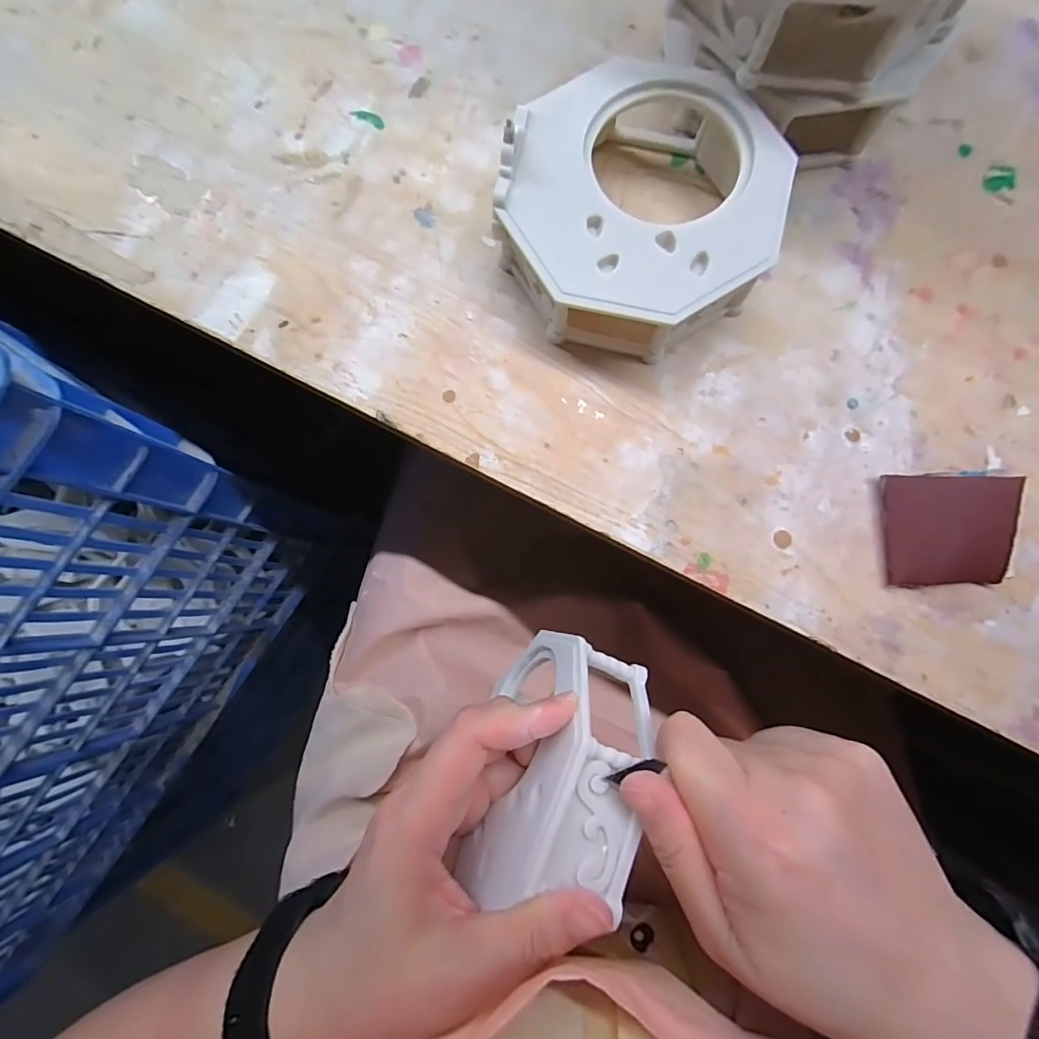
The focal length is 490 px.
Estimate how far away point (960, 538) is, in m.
0.195
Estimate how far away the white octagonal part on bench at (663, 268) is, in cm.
21.5
